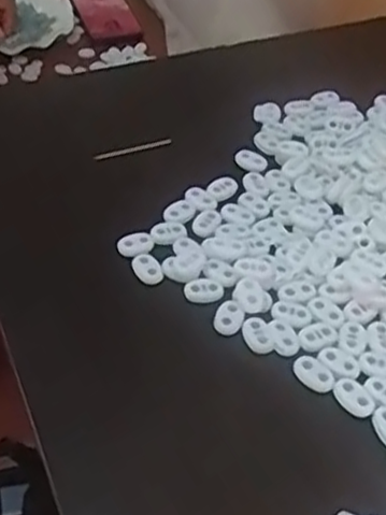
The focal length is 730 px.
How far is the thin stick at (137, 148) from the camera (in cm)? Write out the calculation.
Opposite edges: (93, 159), (171, 141)
Physical size ≈ 5.6 cm
Size in pixels = sqrt((171 - 93)^2 + (159 - 141)^2) = 80 px
Depth = focal length * physical size / size in pixels = 730 * 5.6 / 80 = 51.1 cm
